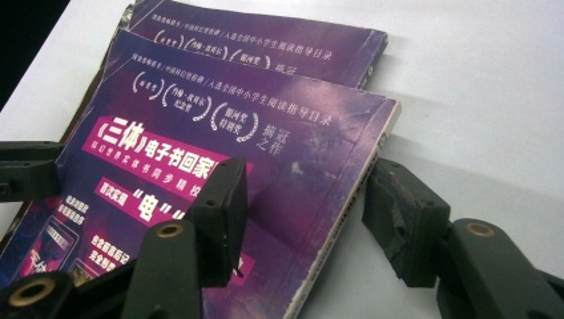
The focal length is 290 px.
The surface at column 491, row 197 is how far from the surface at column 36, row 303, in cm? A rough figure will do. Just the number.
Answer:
12
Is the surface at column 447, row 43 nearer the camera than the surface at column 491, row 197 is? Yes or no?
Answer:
no
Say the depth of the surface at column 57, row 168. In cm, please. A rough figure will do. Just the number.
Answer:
19
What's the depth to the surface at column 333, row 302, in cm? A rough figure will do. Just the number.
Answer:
10
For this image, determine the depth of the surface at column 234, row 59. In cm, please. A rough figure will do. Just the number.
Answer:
15
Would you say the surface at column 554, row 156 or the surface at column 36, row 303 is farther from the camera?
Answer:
surface at column 554, row 156
